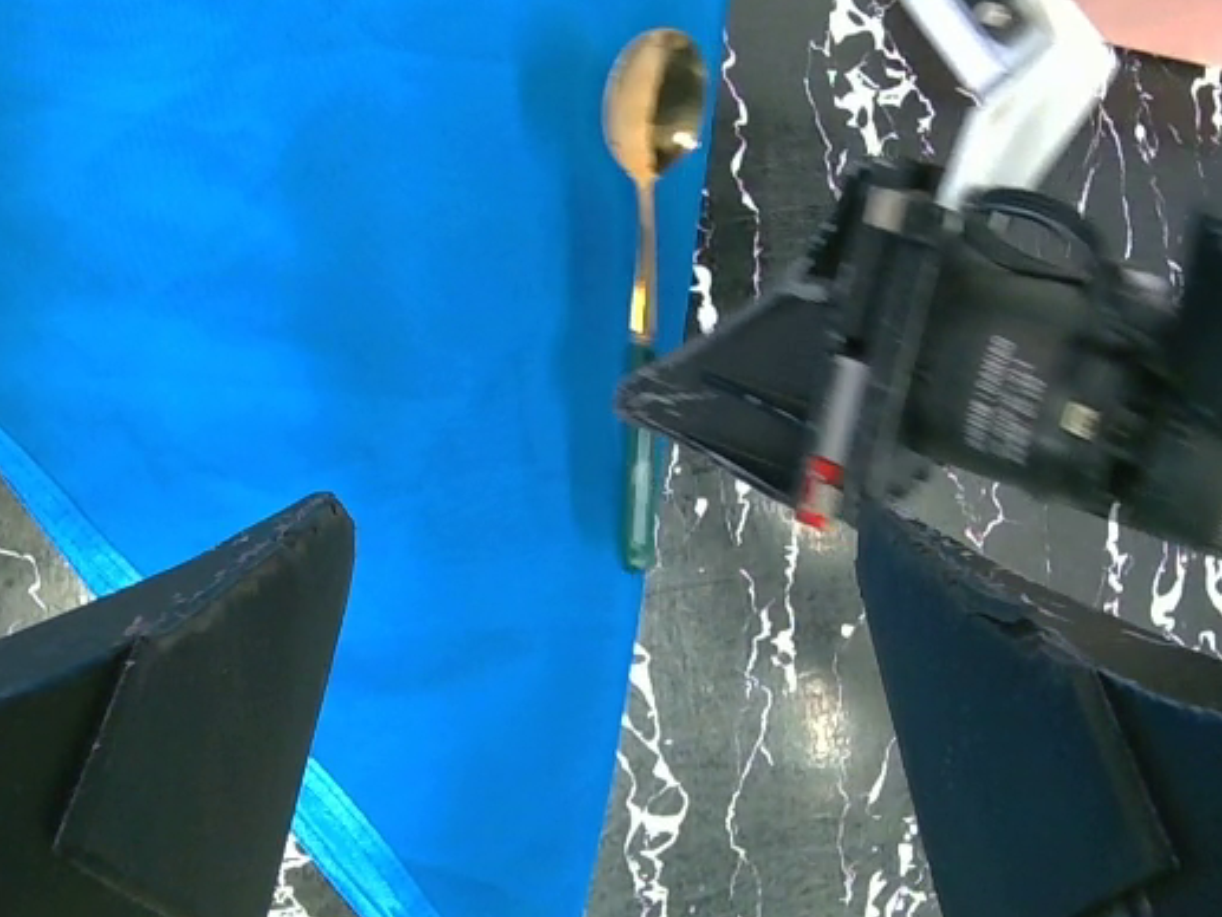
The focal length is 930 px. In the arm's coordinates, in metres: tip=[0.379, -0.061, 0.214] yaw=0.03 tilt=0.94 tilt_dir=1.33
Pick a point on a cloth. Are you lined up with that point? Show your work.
Cloth: at (251, 218)
Where the gripper would land if lowered straight down: (423, 462)
Error right in the image ≈ -0.062 m
Error up in the image ≈ 0.084 m
Image right, in the arm's axes = (cos(yaw), sin(yaw)) = (cos(0.03), sin(0.03)) = (1.000, 0.030)
Image up, in the arm's axes = (-sin(yaw), cos(yaw)) = (-0.030, 1.000)
Move = error right × image right + error up × image up = -0.062 × (1.000, 0.030) + 0.084 × (-0.030, 1.000) = (-0.065, 0.082) m
Goal = tip + move = (0.379, -0.061) + (-0.065, 0.082) = (0.314, 0.021) m
Length of the move = √((-0.065)² + 0.082²) = 0.105 m
Lined up (within 0.02 m)? 0.105 ≥ 0.02, so no
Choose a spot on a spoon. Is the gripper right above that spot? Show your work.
Spoon: at (655, 83)
Where the gripper would land if lowered straight down: (423, 462)
Error right in the image ≈ 0.061 m
Error up in the image ≈ 0.125 m
Image right, in the arm's axes = (cos(yaw), sin(yaw)) = (cos(0.03), sin(0.03)) = (1.000, 0.030)
Image up, in the arm's axes = (-sin(yaw), cos(yaw)) = (-0.030, 1.000)
Move = error right × image right + error up × image up = 0.061 × (1.000, 0.030) + 0.125 × (-0.030, 1.000) = (0.057, 0.127) m
Goal = tip + move = (0.379, -0.061) + (0.057, 0.127) = (0.436, 0.066) m
Length of the move = √(0.057² + 0.127²) = 0.139 m
Lined up (within 0.02 m)? 0.139 ≥ 0.02, so no
